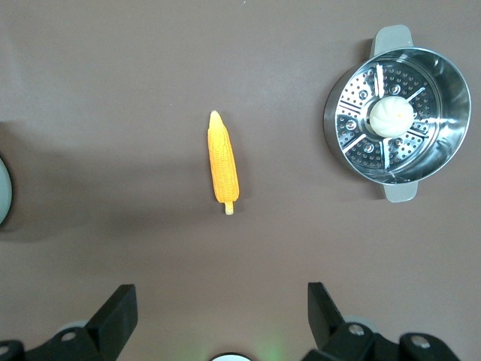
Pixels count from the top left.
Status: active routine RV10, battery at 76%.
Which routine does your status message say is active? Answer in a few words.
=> Routine RV10
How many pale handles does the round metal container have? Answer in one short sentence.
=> It has two pale handles.
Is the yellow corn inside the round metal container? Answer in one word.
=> No
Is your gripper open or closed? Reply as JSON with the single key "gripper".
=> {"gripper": "open"}
Is the corn at (224, 164) less than 30 centimetres from the gripper's fingertips?
=> no
